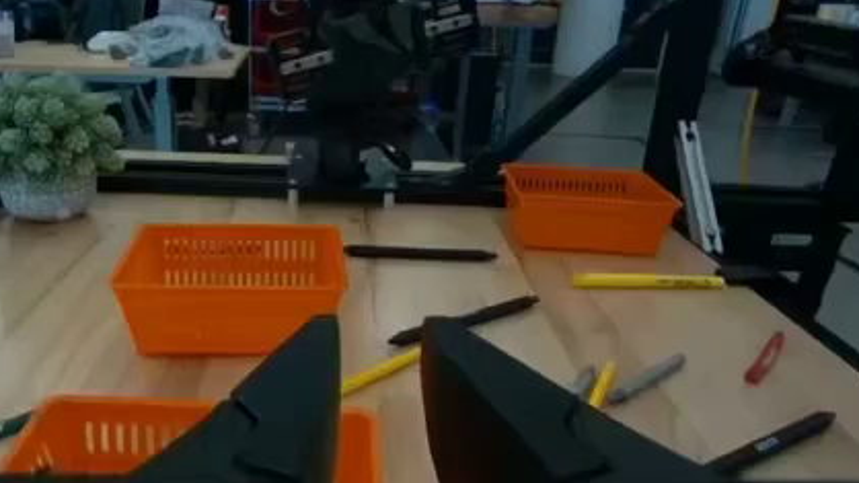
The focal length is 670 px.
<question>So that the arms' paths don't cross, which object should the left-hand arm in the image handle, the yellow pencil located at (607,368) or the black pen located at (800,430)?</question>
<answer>the yellow pencil</answer>
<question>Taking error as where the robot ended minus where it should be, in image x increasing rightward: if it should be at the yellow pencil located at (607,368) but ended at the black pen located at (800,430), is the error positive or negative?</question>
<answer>positive</answer>
